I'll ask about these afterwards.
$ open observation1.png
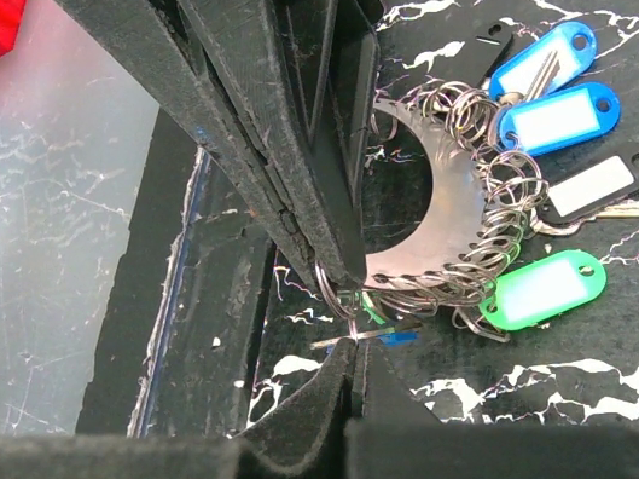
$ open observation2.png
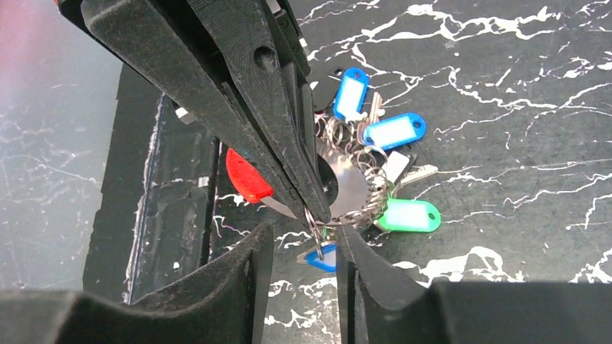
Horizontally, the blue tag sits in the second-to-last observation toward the right.
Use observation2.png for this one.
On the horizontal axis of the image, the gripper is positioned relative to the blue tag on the left.
